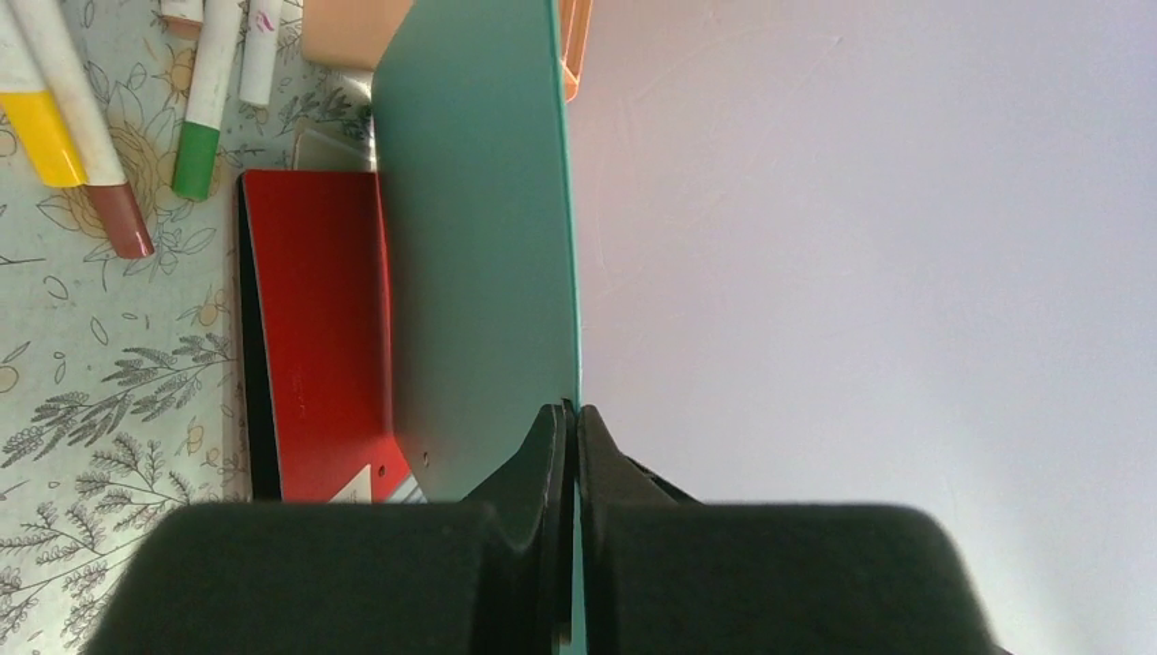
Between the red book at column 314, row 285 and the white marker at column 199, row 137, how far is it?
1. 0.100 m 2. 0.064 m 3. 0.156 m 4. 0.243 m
1.
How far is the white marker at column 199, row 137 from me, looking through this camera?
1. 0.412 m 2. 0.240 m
2.
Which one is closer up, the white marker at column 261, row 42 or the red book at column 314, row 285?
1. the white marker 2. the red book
1.
